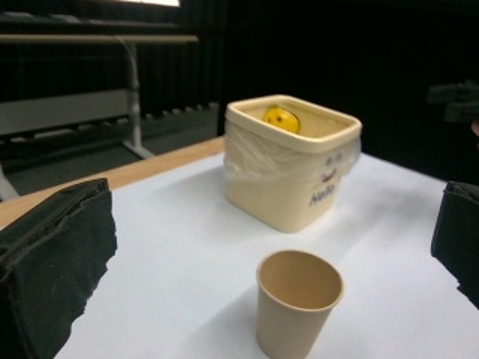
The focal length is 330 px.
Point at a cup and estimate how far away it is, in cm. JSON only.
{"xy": [301, 287], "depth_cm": 31.7}
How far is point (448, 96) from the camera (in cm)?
49.7
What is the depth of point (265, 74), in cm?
164.2
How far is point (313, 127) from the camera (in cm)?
54.2
